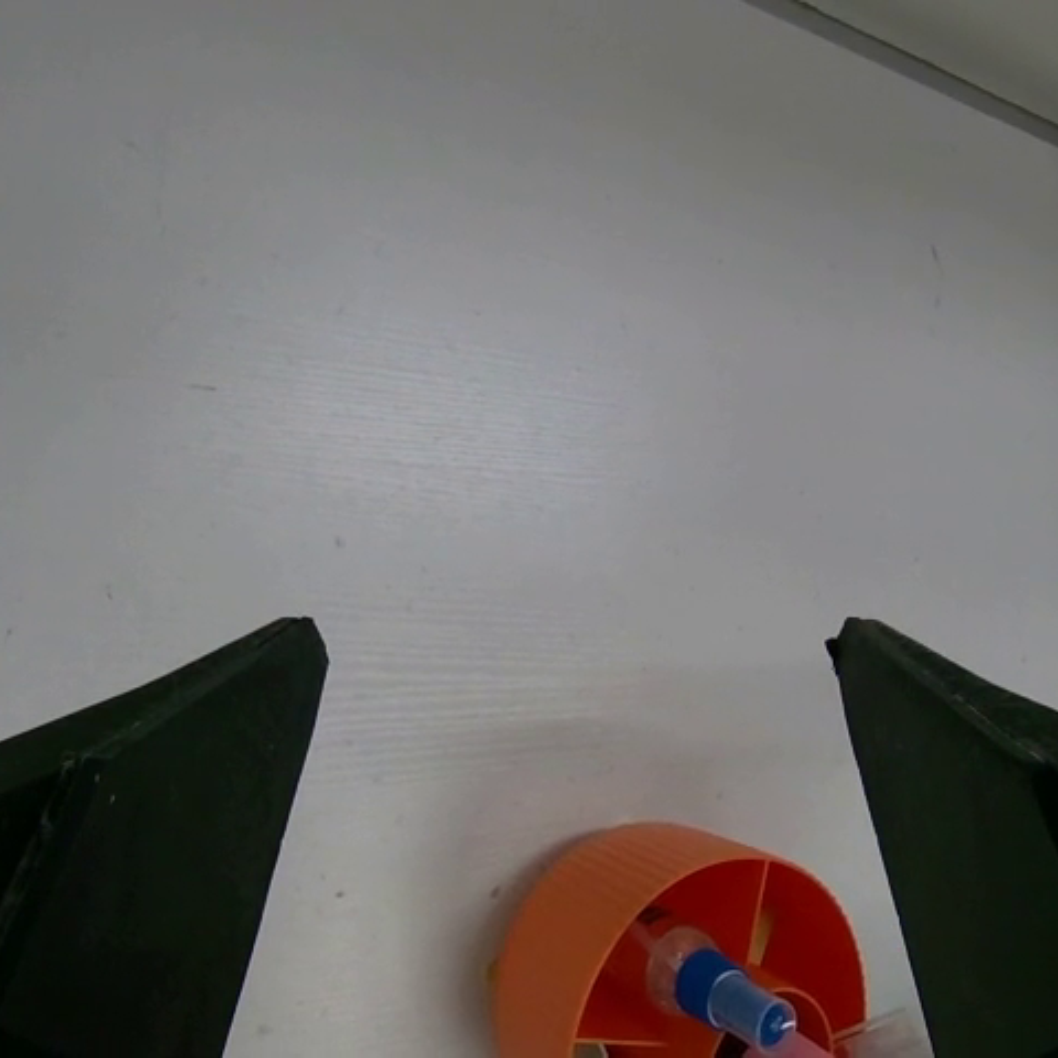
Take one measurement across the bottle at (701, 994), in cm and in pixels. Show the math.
Physical size ~ 2.3 cm
Edges: (688, 1014), (726, 958)
Size in the image = sqrt((726 - 688)**2 + (1014 - 958)**2) = 68 px
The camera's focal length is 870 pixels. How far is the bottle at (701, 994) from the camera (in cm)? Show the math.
Distance = focal length * physical size / size in the image = 870 * 2.3 / 68 = 29.4 cm
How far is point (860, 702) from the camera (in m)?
0.138
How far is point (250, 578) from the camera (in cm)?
35.0
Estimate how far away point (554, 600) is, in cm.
41.7
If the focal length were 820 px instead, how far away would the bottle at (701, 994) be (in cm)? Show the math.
Distance = focal length * physical size / size in the image = 820 * 2.3 / 68 = 27.7 cm
